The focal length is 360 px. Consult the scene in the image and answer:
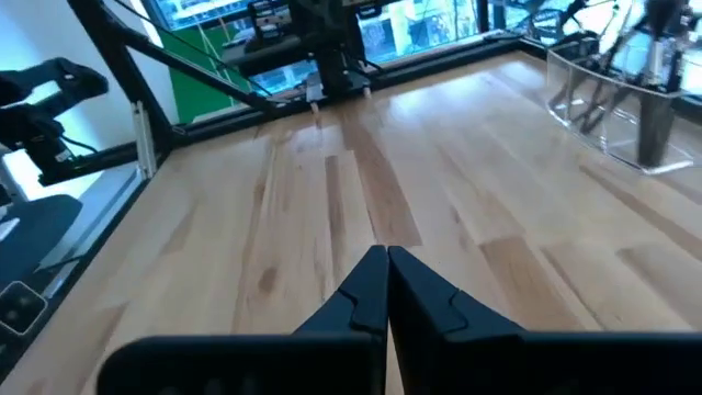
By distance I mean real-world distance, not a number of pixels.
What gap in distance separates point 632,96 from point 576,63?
4.65 inches

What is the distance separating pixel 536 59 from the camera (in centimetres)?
63.1

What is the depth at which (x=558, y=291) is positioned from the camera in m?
0.260

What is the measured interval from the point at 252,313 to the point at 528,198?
0.926ft

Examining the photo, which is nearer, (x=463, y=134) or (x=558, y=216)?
(x=558, y=216)

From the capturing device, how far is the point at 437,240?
13.10 inches

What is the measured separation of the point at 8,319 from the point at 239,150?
0.375 m

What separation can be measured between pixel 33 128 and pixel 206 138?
30.7 centimetres

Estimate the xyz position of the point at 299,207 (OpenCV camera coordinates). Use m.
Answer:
(-0.070, 0.012, 0.435)

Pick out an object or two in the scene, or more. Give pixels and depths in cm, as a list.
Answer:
- holder (614, 93): 34.8 cm

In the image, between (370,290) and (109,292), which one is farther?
(109,292)

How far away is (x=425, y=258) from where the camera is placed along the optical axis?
31.9cm

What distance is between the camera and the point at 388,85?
70.3 centimetres

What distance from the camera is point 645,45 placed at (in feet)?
1.082

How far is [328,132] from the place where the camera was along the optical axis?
59.8 centimetres

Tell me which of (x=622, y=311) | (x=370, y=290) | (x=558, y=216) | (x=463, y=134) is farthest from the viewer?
(x=463, y=134)

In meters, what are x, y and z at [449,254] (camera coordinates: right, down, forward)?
(0.081, 0.049, 0.315)

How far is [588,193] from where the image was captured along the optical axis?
0.333 m
